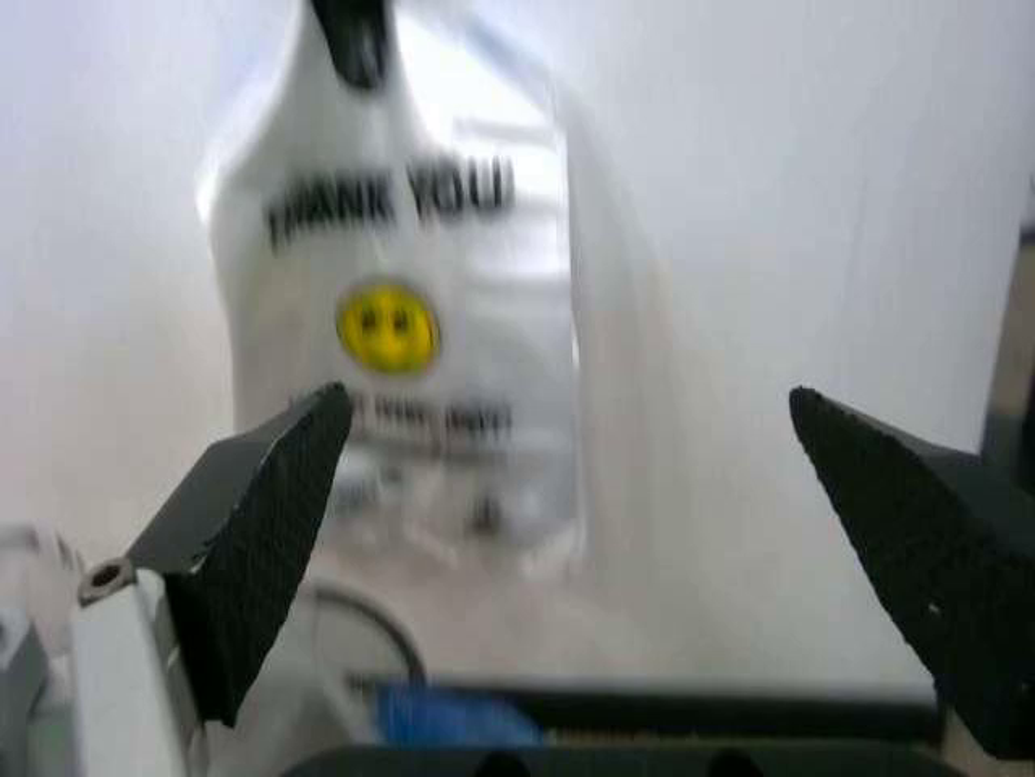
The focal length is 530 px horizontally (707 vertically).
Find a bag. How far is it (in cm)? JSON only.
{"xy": [406, 324], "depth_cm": 44.4}
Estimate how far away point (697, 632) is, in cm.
52.3
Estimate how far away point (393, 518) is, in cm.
50.5
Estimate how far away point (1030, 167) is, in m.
0.39
